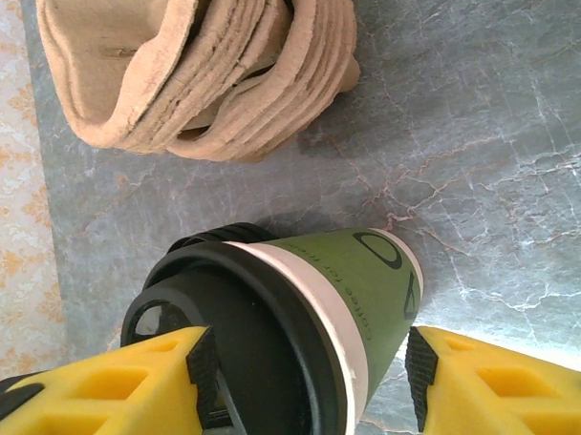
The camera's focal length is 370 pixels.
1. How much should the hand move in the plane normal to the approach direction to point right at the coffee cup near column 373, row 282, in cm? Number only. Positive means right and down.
(2.6, 2.4)
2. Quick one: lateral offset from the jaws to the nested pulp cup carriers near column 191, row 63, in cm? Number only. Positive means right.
-3.6
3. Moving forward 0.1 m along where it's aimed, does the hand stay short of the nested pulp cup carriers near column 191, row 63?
No.
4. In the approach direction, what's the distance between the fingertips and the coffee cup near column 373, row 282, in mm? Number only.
54
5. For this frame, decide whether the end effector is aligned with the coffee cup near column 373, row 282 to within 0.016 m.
No.
